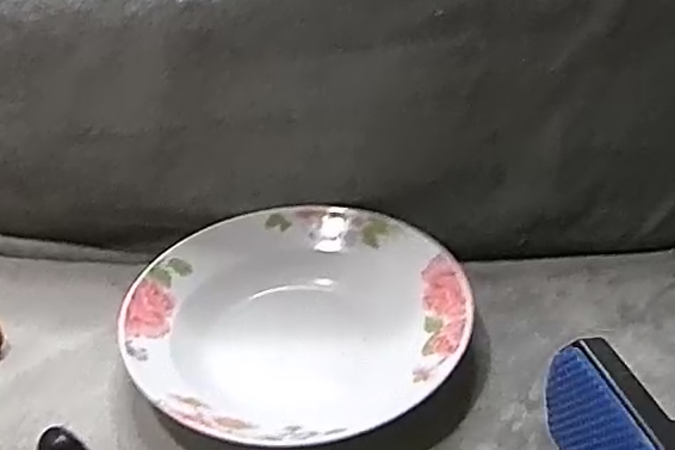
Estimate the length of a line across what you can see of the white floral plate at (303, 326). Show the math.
Actual size ≈ 17.9 cm
Opposite edges: (118, 335), (473, 318)
Apparent size = √((473 - 118)² + (335 - 318)²) = 355 px
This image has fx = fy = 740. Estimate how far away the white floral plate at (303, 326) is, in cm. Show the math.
Distance = focal length · actual size / apparent size = 740 · 17.9 / 355 = 37.3 cm
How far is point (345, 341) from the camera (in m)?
0.374
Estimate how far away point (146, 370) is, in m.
0.340
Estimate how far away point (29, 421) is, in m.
0.349
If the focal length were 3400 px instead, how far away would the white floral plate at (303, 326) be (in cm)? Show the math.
Distance = focal length · actual size / apparent size = 3400 · 17.9 / 355 = 171.4 cm
